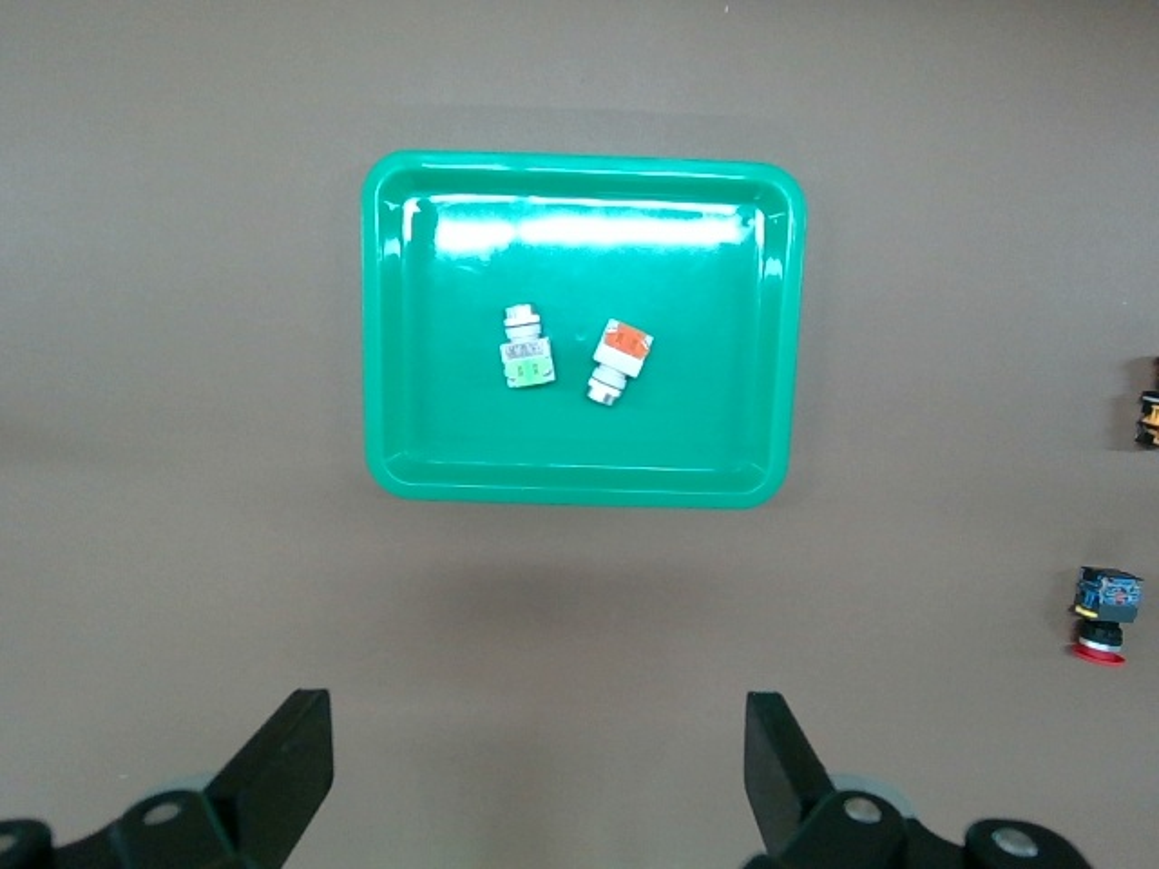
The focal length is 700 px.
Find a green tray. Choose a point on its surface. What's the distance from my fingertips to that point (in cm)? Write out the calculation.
Where the fingertips would meet: at (541, 707), depth ≈ 16.4 cm
Green tray: at (681, 248), depth ≈ 55.5 cm
Forward = object depth - fingertip depth = 55.5 - 16.4 = 39.1 cm
Right of the fingertips ≈ 8.7 cm
Down from the fingertips ≈ -21.5 cm
Total distance = √(forward² + right² + down²) = √(39.1² + 8.7² + (-21.5)²) = 45.5 cm
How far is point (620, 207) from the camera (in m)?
0.549
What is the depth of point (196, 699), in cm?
61.2
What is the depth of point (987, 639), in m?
0.608
